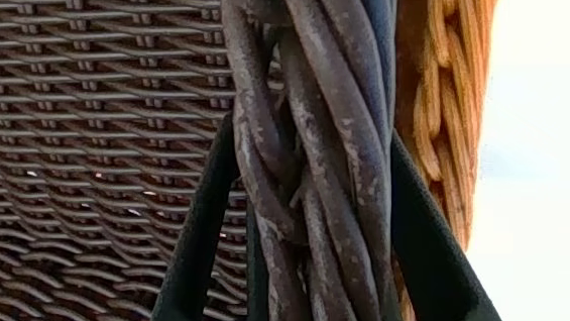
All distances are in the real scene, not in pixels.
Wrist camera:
| point 501,173 to point 523,119 dist | 1.2 inches |
| distance point 497,196 to point 516,227 | 0.7 inches |
| depth to point 501,173 | 13.1 inches |
| point 516,227 camera distance | 13.4 inches |
| point 497,196 camera depth | 13.4 inches |
| measured depth of point 550,4 | 11.7 inches |
| estimated depth of point 523,119 | 12.6 inches |
